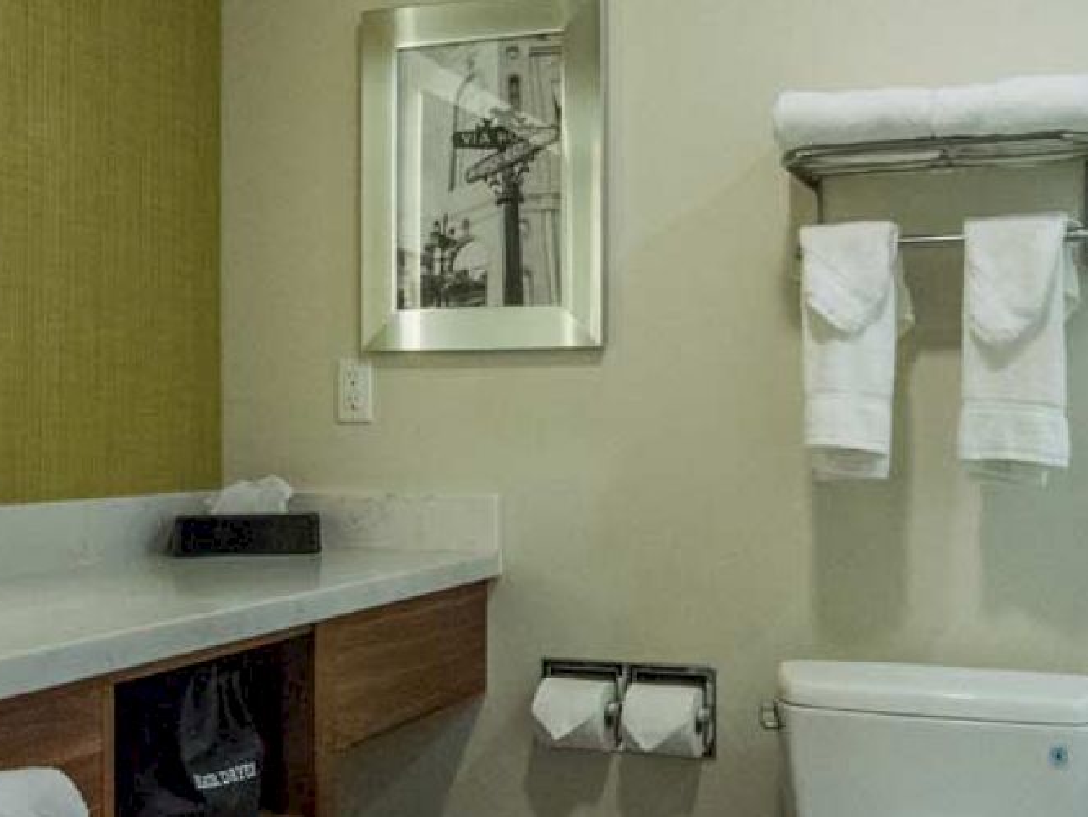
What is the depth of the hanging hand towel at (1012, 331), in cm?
189.8
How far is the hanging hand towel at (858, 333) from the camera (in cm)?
196.9
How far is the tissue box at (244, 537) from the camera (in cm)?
223.4
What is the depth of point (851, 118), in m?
1.93
